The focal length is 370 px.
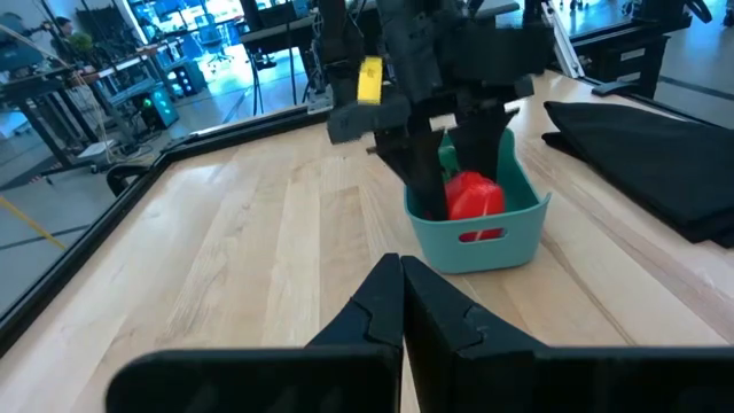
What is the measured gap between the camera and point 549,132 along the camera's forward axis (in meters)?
0.435

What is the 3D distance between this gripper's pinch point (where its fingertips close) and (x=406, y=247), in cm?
22.7

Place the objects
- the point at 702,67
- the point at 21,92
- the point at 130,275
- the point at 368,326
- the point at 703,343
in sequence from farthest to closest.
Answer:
the point at 21,92 > the point at 702,67 > the point at 130,275 > the point at 703,343 > the point at 368,326

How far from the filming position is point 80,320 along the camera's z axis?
0.356 meters

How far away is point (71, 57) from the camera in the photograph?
3602 millimetres

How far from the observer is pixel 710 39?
2999 millimetres

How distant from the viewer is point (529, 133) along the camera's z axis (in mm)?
465

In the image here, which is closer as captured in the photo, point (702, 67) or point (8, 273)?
point (8, 273)

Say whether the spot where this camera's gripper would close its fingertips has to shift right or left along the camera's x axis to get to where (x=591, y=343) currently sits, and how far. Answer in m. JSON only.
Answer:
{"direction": "right", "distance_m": 0.121}

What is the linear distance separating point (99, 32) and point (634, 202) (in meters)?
4.924

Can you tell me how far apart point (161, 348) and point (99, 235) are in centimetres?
28.6

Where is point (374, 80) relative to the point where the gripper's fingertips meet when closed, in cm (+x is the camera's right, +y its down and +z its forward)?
(-0.7, -9.9, 12.1)

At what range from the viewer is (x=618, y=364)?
36 millimetres

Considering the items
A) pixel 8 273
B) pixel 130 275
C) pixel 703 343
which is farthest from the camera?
pixel 8 273

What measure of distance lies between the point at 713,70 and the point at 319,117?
3.142 m

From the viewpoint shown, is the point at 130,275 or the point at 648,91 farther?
the point at 648,91

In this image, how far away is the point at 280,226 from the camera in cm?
41.8

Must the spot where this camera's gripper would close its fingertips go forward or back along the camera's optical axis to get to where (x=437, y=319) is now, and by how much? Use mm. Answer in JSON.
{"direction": "back", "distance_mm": 41}

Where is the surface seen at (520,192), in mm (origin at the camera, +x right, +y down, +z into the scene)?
(128, -15, 315)

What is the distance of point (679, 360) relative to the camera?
36 mm

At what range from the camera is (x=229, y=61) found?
4.547 m

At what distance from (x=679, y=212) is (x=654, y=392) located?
313 mm

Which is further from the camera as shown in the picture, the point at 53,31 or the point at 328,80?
the point at 53,31

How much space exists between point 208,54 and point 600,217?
503.6cm

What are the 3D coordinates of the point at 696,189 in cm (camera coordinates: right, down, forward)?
(25.6, -1.6, 28.8)

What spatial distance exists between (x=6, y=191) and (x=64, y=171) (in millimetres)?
625

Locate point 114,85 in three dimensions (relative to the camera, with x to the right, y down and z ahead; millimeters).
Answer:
(-2731, -1330, 3921)
